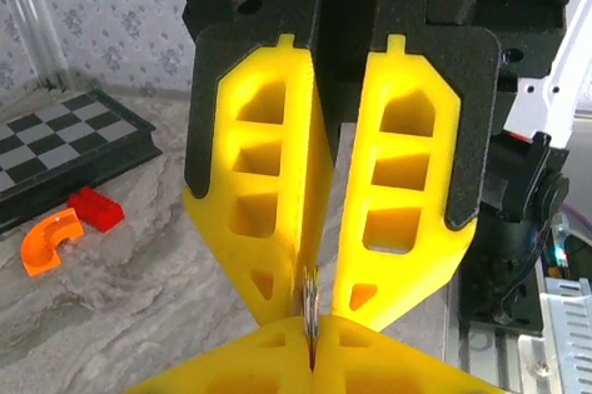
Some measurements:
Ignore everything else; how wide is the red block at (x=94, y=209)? 1.4 in
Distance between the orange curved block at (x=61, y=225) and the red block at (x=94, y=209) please 1.5 in
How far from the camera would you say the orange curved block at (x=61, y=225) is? 21.2 in
